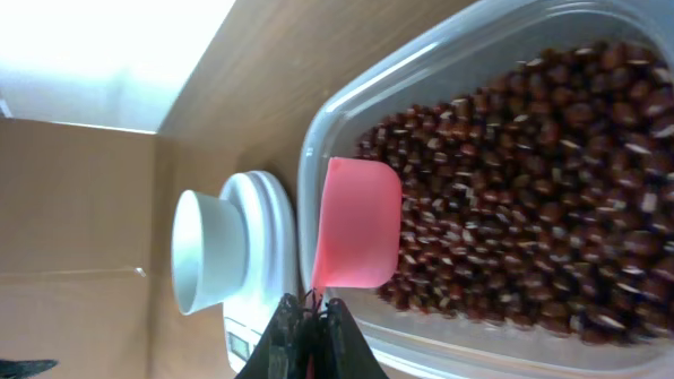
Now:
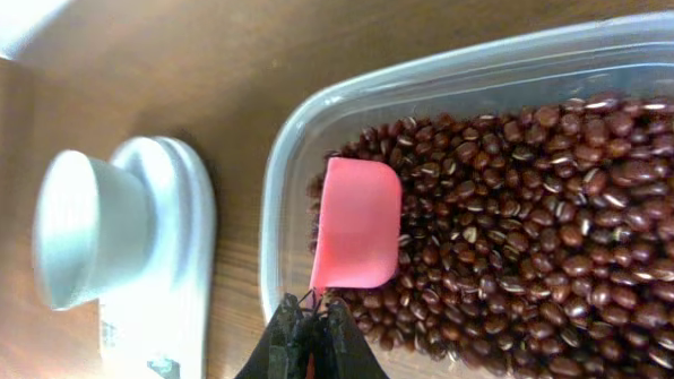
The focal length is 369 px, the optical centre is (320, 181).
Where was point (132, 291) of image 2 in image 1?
[239, 300]
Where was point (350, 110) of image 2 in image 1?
[351, 113]
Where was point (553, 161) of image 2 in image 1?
[516, 122]
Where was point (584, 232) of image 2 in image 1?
[554, 180]
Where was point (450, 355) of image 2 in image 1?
[459, 313]
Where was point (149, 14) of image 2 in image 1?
[239, 75]
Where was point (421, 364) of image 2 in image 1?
[437, 325]
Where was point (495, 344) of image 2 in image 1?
[495, 298]
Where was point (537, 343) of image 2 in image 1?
[534, 292]
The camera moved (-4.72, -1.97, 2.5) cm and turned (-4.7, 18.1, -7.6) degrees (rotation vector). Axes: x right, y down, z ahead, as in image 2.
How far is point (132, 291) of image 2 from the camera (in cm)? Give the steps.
Same point in image 1: (239, 300)
Lens distortion: small
Corrected for the turn = (239, 300) rotated by (4.7, -18.1, 7.6) degrees = (91, 260)
Shift in x = 91 - 132 = -41 px
Pixels from centre = 91 - 320 = -229 px
Depth = (focal length * move right - pixels from centre * move ahead) / shift = (369 * (-4.72) - (-229) * 2.5) / (-41) = (-1741.68 - (-572.5)) / (-41) = -1169.18 / (-41) = 28.5 cm
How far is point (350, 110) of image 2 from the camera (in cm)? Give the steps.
Same point in image 1: (351, 113)
Lens distortion: small
Corrected for the turn = (351, 113) rotated by (4.7, -18.1, 7.6) degrees = (244, 76)
Shift in x = 244 - 350 = -106 px
Pixels from centre = 244 - 320 = -76 px
Depth = (focal length * move right - pixels from centre * move ahead) / shift = (369 * (-4.72) - (-76) * 2.5) / (-106) = (-1741.68 - (-190)) / (-106) = -1551.68 / (-106) = 14.6 cm
